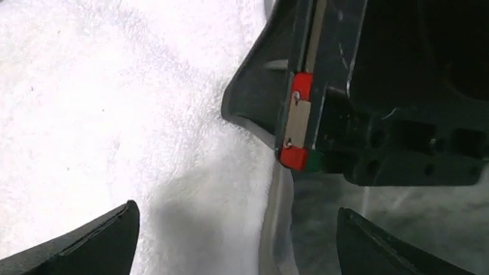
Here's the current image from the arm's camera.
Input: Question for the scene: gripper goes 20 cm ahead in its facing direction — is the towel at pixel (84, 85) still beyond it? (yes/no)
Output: no
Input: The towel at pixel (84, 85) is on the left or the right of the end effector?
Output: left
